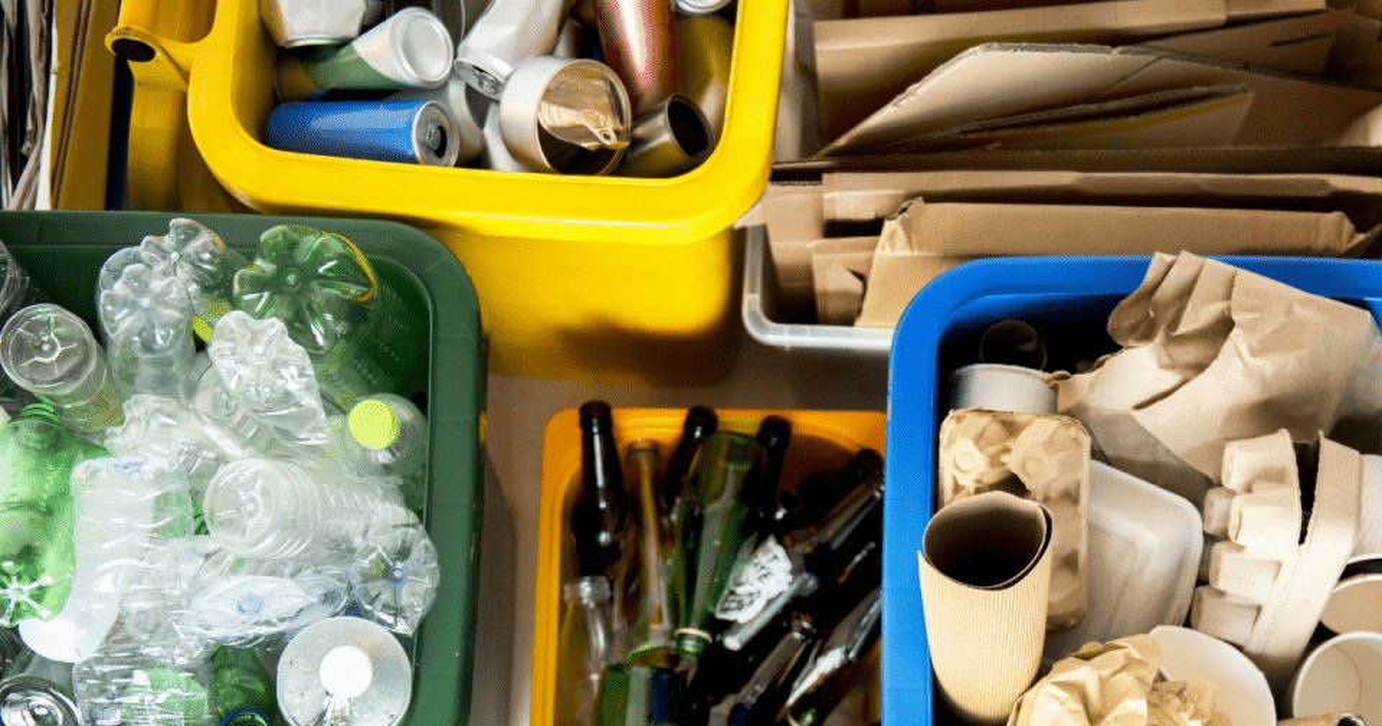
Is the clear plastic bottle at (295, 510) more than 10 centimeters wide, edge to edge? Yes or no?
No
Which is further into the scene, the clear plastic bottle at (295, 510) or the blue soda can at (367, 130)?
blue soda can
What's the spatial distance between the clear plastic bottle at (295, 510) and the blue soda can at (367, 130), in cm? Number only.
29.9
